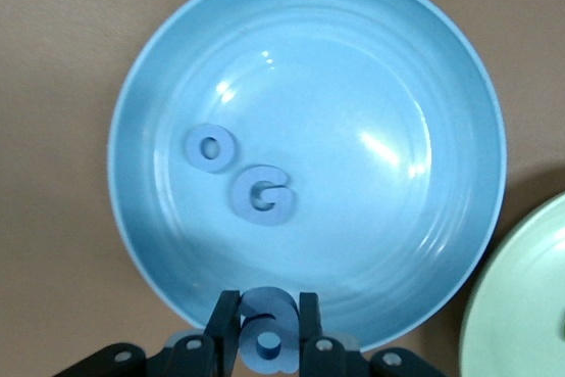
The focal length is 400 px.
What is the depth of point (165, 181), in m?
0.203
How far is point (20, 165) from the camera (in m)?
0.206
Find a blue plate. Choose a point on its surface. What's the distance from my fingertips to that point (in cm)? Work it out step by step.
Where the fingertips would meet: at (269, 326), depth ≈ 16.4 cm
Blue plate: at (307, 141), depth ≈ 20.7 cm
Ahead = object depth − fingertip depth = 20.7 − 16.4 = 4.3 cm
Right of the fingertips ≈ 1.7 cm
Down from the fingertips ≈ -8.1 cm
Distance = √(ahead² + right² + down²) = √(4.3² + 1.7² + (-8.1)²) = 9.3 cm
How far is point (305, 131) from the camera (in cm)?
20.7
